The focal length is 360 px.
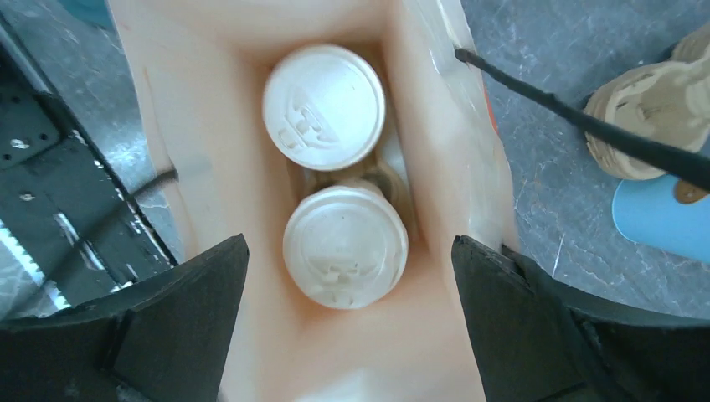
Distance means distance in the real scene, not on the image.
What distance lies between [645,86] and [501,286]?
1.231 ft

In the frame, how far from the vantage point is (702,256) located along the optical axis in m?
0.361

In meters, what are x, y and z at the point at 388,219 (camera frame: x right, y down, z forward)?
(0.024, 0.012, 0.243)

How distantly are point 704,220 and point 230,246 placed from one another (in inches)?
17.19

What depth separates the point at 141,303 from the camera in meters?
0.079

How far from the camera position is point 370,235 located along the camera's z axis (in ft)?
0.803

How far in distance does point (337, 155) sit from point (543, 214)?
31.0 cm

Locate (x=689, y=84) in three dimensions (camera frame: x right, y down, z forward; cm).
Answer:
(33.5, -11.8, 35.8)

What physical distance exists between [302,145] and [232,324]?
5.83 inches

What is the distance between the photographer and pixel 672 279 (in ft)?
1.569

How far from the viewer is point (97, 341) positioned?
6.2 cm

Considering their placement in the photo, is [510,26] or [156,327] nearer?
[156,327]

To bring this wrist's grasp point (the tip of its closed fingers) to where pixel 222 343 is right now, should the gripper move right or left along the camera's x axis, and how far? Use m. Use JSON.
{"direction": "left", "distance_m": 0.042}

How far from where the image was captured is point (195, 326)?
100mm

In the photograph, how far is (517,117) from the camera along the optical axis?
16.35 inches

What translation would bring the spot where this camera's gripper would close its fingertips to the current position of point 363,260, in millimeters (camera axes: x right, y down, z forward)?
(9, 23, 98)

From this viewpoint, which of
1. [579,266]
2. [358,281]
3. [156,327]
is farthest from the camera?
[579,266]

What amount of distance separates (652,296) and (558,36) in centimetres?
36.4

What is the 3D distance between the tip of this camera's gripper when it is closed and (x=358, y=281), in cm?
10.7

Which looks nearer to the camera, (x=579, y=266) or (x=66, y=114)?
(x=66, y=114)

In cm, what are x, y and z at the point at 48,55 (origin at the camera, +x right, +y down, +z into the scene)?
(-29.7, -14.3, 35.0)

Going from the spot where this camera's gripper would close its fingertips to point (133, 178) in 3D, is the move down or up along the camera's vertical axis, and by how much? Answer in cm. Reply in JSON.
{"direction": "up", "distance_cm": 4.1}

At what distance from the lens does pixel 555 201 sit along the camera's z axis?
0.439 meters

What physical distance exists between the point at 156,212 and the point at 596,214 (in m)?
0.518

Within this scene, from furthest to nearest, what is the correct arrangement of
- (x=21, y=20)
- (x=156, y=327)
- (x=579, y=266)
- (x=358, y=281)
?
1. (x=579, y=266)
2. (x=21, y=20)
3. (x=358, y=281)
4. (x=156, y=327)

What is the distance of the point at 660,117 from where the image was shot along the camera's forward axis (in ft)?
1.279

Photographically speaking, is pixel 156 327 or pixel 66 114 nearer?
pixel 156 327
